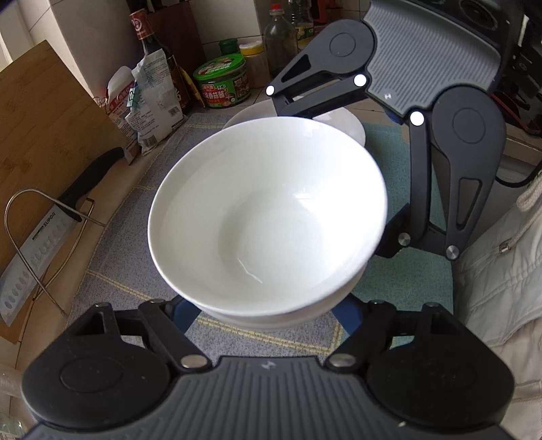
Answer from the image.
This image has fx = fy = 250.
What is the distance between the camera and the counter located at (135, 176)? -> 36.7 cm
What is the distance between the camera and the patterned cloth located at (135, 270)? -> 26.2 cm
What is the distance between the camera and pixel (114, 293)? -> 24.9 cm
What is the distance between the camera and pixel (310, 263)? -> 12.9 cm
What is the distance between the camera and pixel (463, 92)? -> 8.2 cm
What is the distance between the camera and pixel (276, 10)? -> 35.5 cm
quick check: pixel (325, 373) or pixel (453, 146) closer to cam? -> pixel (325, 373)
